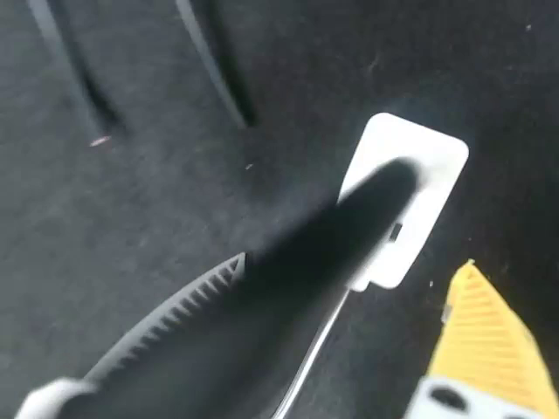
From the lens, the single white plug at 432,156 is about 5.2 inches away.
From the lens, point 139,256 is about 6.2 inches away.
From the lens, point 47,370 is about 6.9 inches away.
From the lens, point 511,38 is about 4.9 inches away.
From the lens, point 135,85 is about 5.5 inches away.
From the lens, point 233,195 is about 5.8 inches away.
